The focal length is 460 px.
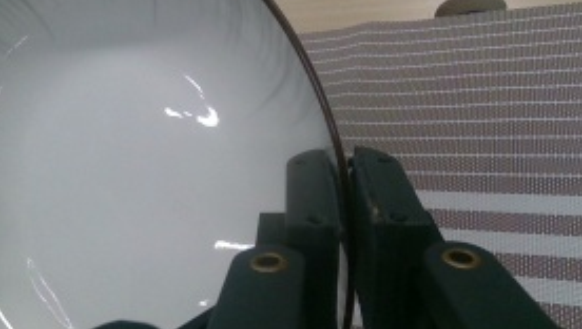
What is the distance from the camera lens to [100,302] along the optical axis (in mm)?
173

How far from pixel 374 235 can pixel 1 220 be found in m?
0.165

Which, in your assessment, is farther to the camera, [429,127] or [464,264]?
[429,127]

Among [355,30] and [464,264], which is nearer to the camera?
[464,264]

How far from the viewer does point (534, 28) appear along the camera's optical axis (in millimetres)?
303

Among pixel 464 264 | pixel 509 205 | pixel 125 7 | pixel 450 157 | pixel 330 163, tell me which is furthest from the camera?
pixel 450 157

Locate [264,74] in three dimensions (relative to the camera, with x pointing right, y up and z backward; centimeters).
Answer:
(-0.7, 2.5, -12.7)

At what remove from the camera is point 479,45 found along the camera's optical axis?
0.311 m

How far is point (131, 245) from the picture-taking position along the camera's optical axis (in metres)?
0.169

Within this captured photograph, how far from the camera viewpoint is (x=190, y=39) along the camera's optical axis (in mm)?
141

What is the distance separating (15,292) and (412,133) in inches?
8.78

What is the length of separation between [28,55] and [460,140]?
0.226 meters

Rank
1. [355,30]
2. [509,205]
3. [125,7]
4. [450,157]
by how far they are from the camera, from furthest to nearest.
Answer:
[355,30]
[450,157]
[509,205]
[125,7]

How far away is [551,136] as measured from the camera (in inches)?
9.97

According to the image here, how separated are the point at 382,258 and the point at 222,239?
8.9 centimetres

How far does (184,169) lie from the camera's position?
16.0 centimetres

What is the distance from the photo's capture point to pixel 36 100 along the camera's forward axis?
0.560 ft

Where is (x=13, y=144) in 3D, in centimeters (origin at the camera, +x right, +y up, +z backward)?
(-10.6, 0.8, -17.5)

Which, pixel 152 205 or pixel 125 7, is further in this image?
pixel 152 205

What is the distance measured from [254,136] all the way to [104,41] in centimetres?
6.7

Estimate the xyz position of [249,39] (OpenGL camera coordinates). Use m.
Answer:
(-0.011, 0.034, -0.124)

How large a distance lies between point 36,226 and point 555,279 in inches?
8.88

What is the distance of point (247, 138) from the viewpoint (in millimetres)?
141
